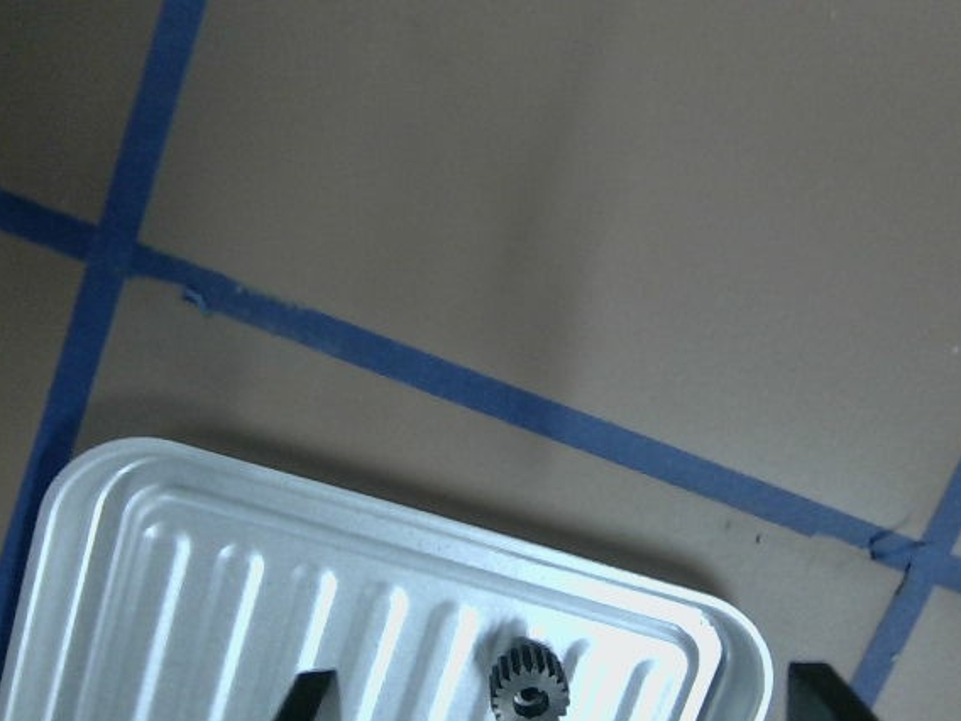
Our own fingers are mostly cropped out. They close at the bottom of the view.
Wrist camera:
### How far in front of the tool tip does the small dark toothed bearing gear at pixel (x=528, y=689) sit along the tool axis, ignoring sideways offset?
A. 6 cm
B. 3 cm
A. 6 cm

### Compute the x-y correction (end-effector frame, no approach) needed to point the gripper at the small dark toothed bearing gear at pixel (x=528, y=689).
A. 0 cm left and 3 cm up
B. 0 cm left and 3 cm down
B. 0 cm left and 3 cm down

